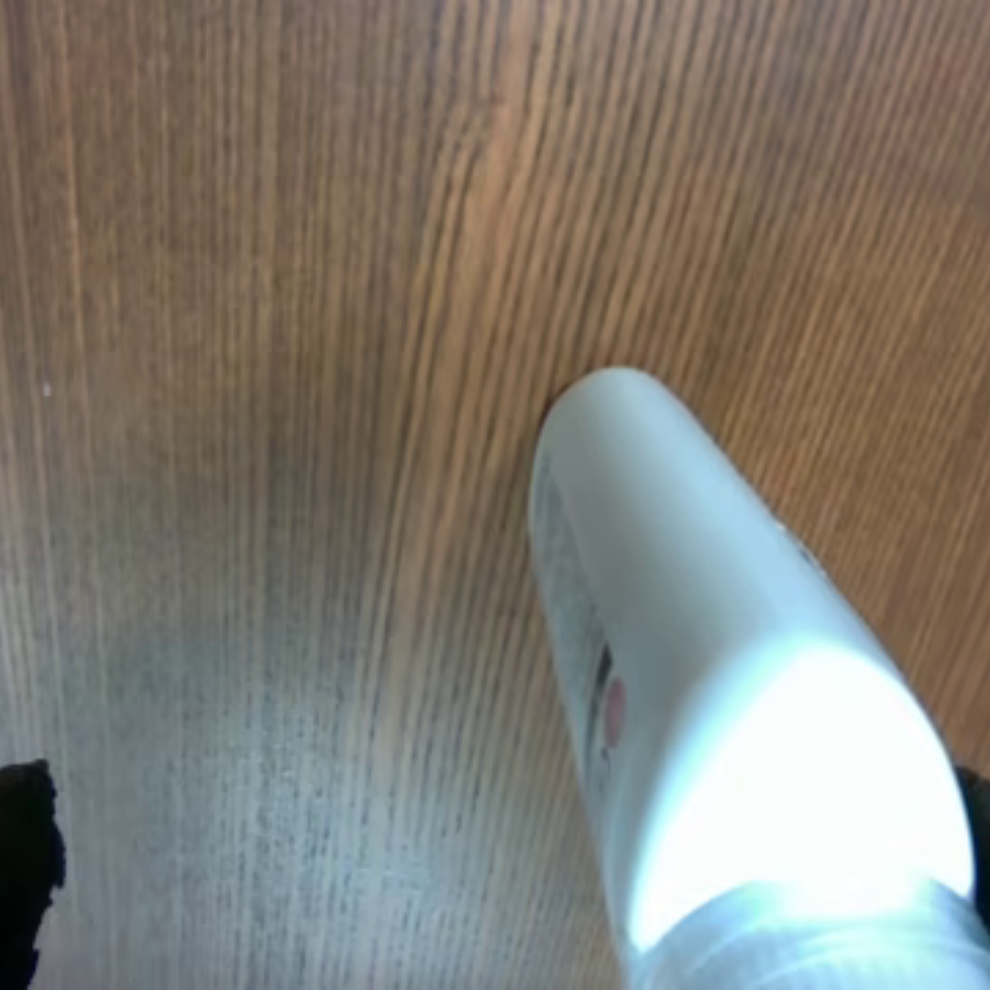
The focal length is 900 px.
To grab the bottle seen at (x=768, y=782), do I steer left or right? right
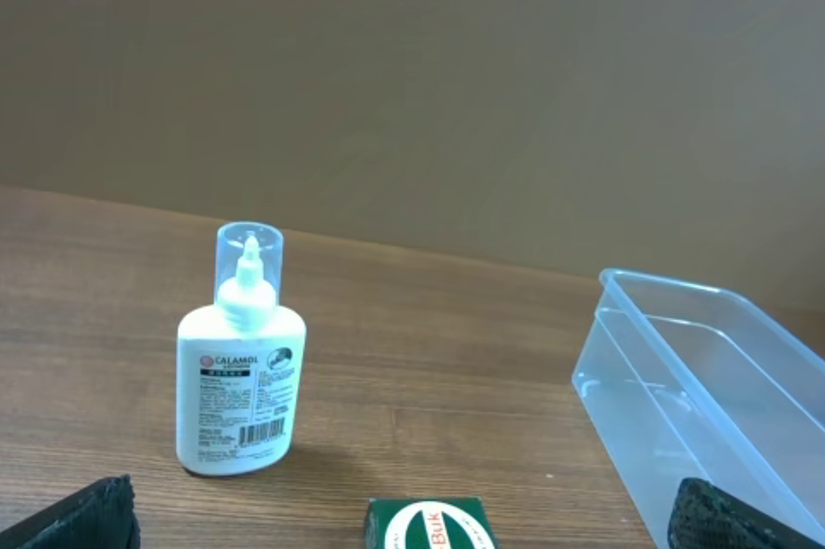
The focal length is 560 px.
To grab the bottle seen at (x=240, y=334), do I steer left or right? left
